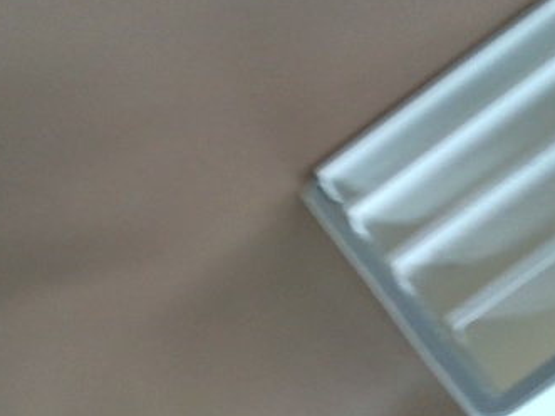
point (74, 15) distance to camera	43 cm
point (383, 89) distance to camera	51 cm
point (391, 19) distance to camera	49 cm
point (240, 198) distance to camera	51 cm
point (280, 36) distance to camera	47 cm
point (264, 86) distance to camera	48 cm
